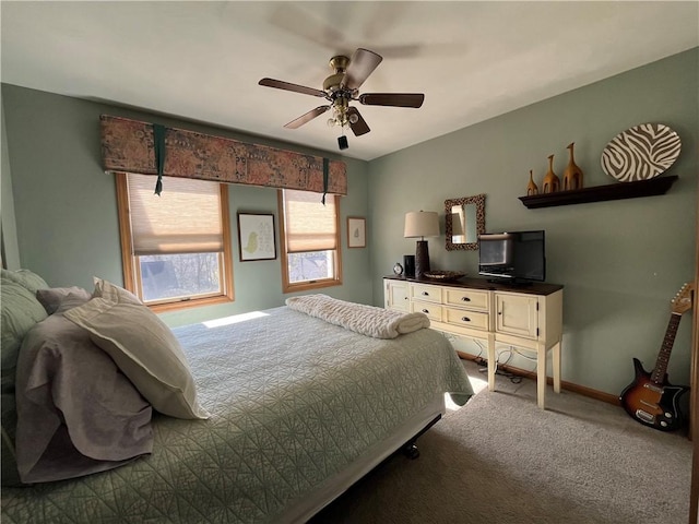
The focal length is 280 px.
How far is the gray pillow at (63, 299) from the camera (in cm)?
129.9
